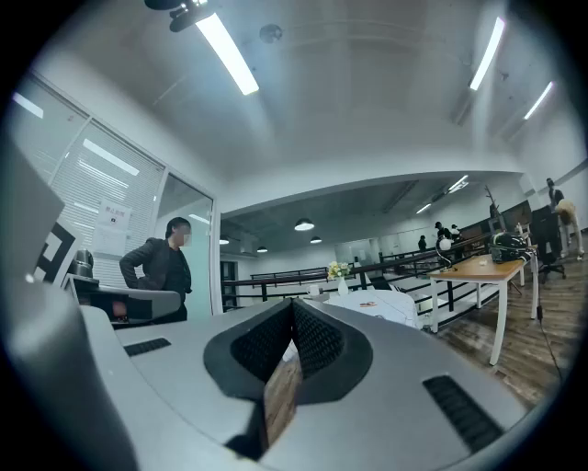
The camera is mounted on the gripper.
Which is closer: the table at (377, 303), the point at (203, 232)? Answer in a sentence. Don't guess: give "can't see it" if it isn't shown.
The table at (377, 303) is closest.
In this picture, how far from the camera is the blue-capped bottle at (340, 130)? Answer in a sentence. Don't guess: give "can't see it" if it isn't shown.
can't see it
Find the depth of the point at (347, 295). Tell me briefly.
4.1 ft.
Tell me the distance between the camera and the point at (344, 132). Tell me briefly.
Roughly 6.7 ft from the viewpoint.
